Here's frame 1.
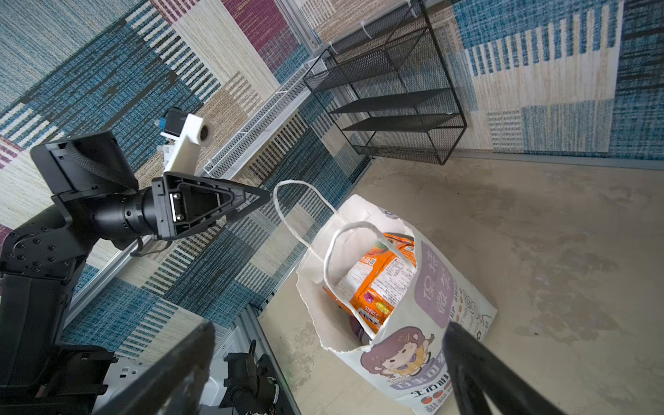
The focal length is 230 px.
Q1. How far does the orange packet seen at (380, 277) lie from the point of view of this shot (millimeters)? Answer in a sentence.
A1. The image puts the orange packet seen at (380, 277) at a depth of 337 millimeters.

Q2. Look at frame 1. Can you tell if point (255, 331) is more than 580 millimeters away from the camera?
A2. yes

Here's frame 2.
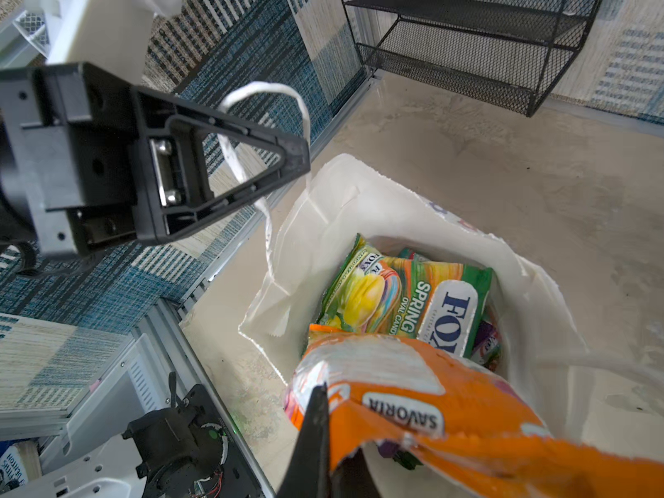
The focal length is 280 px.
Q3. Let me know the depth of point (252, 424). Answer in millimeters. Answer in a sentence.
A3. Relative to the camera, point (252, 424) sits at a depth of 442 millimeters.

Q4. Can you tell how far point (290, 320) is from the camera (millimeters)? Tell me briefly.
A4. The distance between the lens and point (290, 320) is 253 millimeters.

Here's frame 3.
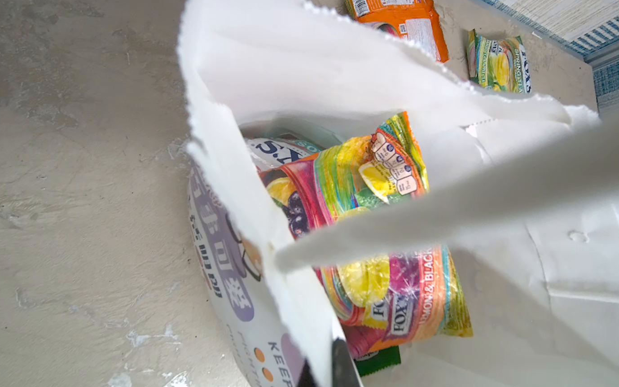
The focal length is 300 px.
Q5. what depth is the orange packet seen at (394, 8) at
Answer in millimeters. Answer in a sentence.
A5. From the look of it, the orange packet seen at (394, 8) is 402 millimeters from the camera.

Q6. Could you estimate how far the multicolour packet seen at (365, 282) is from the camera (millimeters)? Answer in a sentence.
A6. The image puts the multicolour packet seen at (365, 282) at a depth of 164 millimeters.

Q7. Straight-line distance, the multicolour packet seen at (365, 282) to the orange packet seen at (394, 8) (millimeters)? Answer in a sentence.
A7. The distance separating the multicolour packet seen at (365, 282) and the orange packet seen at (394, 8) is roughly 381 millimeters.

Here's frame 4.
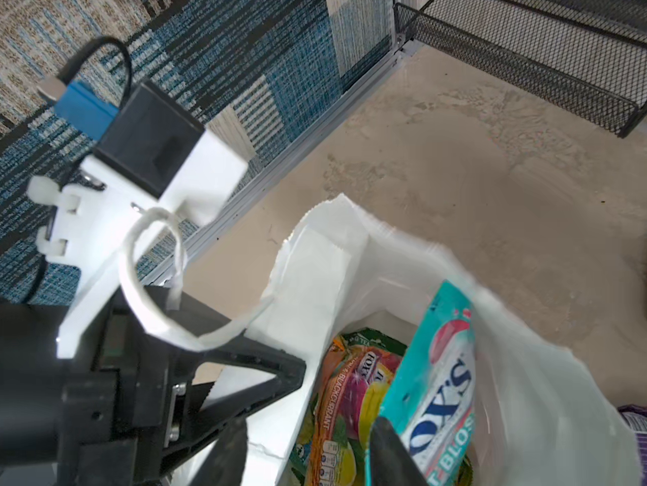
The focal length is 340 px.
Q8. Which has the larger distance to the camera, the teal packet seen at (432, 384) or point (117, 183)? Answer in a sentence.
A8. Between the teal packet seen at (432, 384) and point (117, 183), the greater distance from the camera belongs to the teal packet seen at (432, 384).

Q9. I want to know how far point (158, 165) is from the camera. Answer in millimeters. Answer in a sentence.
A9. From the viewpoint of this photo, point (158, 165) is 117 millimeters away.

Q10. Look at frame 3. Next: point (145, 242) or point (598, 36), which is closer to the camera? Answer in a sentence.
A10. Looking at point (145, 242) and point (598, 36), the camera sits closer to point (145, 242).

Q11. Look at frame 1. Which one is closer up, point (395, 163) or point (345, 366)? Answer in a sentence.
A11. Of point (395, 163) and point (345, 366), nearest the camera position is point (345, 366).

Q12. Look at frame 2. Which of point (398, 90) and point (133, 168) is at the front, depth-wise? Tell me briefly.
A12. Depth-wise, of point (398, 90) and point (133, 168), the nearer is point (133, 168).

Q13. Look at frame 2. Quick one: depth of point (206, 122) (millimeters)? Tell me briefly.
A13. Point (206, 122) has a depth from the camera of 132 millimeters.

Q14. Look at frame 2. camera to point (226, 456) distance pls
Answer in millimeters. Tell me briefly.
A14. The distance from the camera to point (226, 456) is 429 millimeters.

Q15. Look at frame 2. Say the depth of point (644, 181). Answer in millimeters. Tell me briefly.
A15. The depth of point (644, 181) is 383 millimeters.

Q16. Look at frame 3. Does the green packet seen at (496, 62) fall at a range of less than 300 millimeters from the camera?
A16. no

